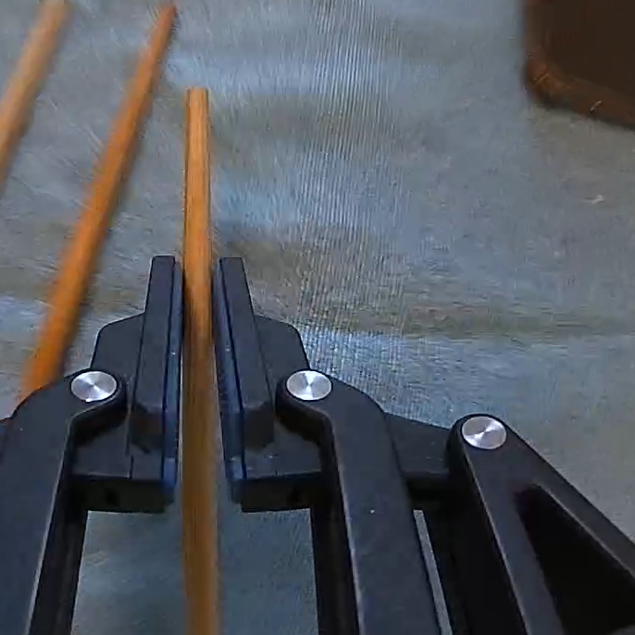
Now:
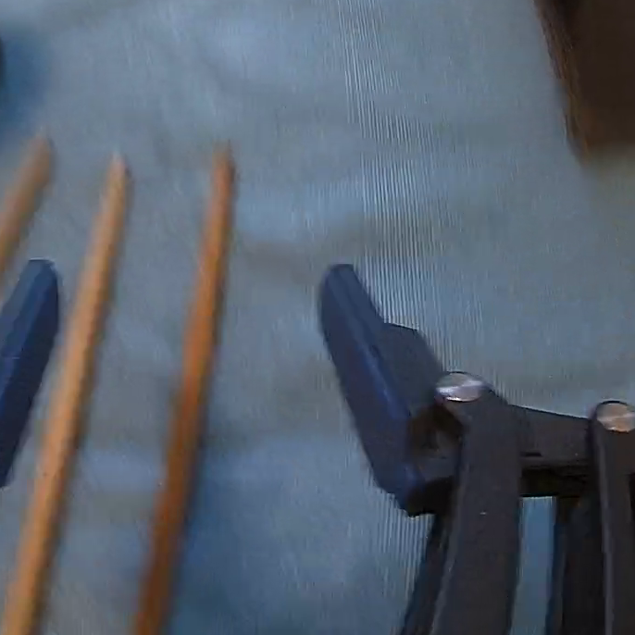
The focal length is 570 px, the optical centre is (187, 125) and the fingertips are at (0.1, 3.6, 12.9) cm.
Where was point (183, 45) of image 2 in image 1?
out of view
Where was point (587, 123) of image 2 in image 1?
[544, 78]
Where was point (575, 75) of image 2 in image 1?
[543, 33]
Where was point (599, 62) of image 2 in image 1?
[569, 20]
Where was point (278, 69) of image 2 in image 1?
out of view
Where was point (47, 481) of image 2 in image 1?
out of view
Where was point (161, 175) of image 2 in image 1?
[100, 16]
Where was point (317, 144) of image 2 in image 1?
[265, 18]
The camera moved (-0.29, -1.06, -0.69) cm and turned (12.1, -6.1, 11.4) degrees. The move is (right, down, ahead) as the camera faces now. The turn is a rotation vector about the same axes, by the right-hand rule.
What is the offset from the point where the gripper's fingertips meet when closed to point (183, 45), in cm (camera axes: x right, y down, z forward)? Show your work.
In image 1: out of view, so can't triangulate
Estimated depth: about 24.6 cm
Right of the camera = (x - centre x) * depth / focal length = (183 - 187) * 24.6 / 570 = -0.2 cm
Down from the camera = (y - centre y) * depth / focal length = (45 - 125) * 24.6 / 570 = -3.5 cm
From the fingertips = (right, down, depth) - fingertips = (-0.2, -3.5, 24.6) - (0.1, 3.6, 12.9) = (-0.3, -7.1, 11.7) cm
Would the fingertips close on that exact spot? no
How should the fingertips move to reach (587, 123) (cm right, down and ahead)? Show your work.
In image 1: (544, 78)
Lens distortion: too large to triangulate
Estimated depth: about 17.0 cm
Right of the camera: about 14.6 cm
Down from the camera: about -0.1 cm
From the fingertips = (right, down, depth) - fingertips = (14.6, -0.1, 17.0) - (0.1, 3.6, 12.9) = (14.5, -3.7, 4.1) cm
Would the fingertips close on that exact spot? no
